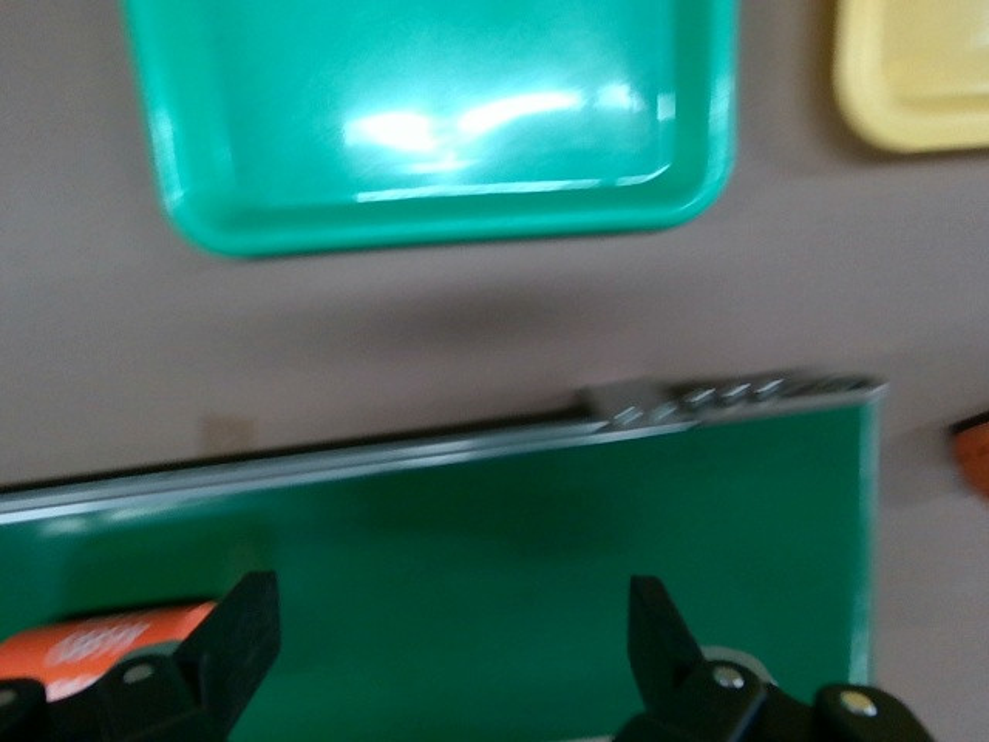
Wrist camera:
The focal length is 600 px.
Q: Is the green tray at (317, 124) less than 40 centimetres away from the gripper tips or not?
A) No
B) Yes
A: B) Yes
